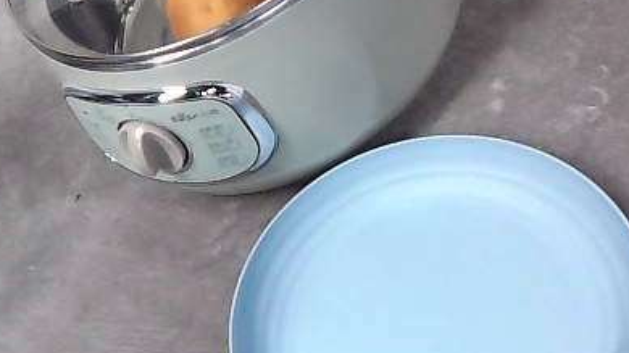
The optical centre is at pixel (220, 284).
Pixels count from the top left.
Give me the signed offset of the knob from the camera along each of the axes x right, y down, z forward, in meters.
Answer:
-0.035, -0.072, 0.387
